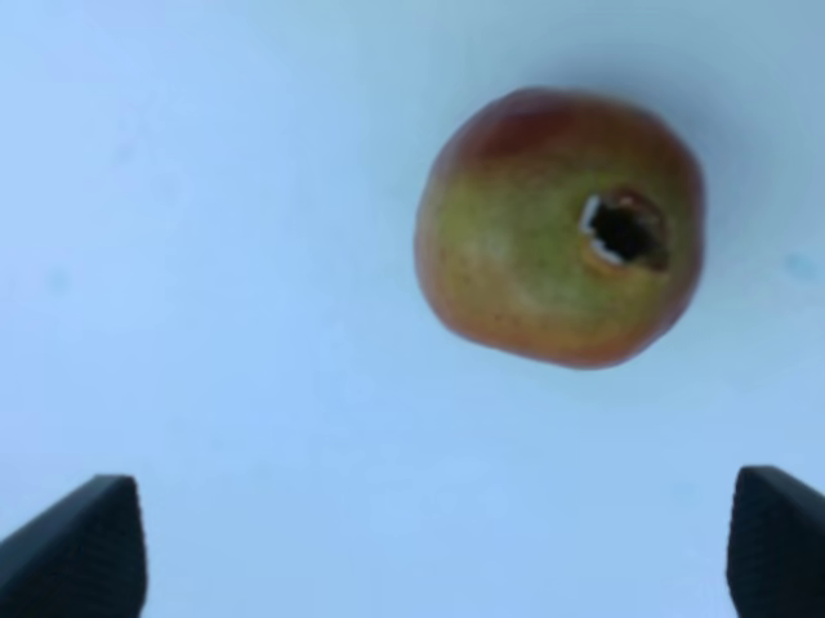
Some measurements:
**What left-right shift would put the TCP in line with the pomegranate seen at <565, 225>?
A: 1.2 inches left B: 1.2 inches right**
B

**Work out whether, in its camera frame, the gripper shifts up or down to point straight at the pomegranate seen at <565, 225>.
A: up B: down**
A

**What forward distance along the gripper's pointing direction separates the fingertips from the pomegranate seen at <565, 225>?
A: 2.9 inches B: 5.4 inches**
A

